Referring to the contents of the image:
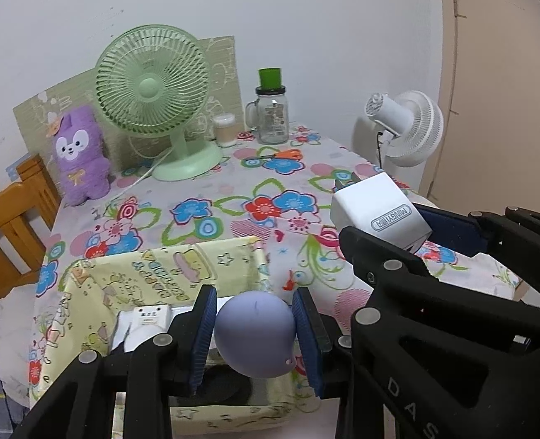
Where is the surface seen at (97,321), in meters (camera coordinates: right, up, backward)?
(-0.181, -0.108, -0.209)

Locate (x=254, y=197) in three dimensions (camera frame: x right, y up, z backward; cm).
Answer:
(-2.7, 3.9, -44.2)

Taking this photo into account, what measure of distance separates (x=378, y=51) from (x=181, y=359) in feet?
3.410

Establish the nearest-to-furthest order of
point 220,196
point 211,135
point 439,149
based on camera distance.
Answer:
point 220,196 < point 211,135 < point 439,149

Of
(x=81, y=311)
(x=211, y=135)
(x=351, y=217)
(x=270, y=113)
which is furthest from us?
(x=211, y=135)

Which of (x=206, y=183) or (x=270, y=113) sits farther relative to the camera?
(x=270, y=113)

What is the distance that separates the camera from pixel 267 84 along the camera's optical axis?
0.525m

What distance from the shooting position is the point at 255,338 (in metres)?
0.095

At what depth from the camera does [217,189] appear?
0.470m

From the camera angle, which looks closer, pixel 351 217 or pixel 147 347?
pixel 147 347

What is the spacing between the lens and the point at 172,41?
0.317 meters

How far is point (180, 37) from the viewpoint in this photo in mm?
319

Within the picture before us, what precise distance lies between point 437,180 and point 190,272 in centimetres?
142.9

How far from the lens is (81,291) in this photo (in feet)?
0.647

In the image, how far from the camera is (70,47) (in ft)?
1.127

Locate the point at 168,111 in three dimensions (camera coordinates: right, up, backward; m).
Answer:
(-0.170, 0.187, -0.385)

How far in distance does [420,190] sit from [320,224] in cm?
128.1

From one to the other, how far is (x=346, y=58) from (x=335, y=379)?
903 mm

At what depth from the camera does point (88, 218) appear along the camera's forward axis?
1.399 feet

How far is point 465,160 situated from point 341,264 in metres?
1.179

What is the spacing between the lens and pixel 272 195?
44.4 centimetres

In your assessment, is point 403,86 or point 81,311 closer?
point 81,311

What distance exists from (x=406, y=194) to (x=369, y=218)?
15.18 inches
